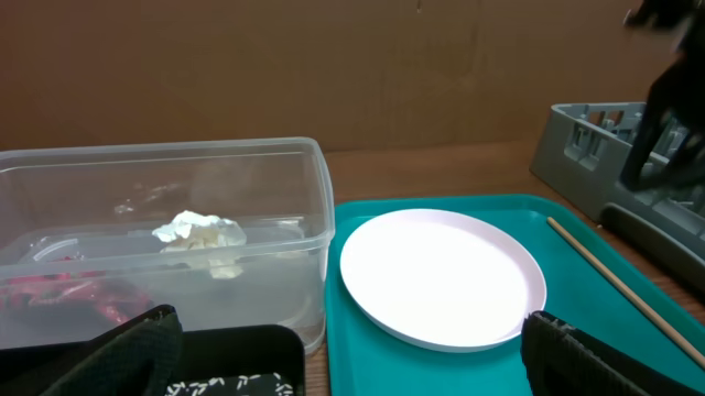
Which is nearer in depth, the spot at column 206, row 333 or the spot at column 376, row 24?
spot at column 206, row 333
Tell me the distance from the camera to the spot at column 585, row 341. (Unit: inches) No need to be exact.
3
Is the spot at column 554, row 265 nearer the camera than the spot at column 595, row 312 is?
no
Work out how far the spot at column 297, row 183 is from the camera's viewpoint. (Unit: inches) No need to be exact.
16
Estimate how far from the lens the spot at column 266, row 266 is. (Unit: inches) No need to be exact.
9
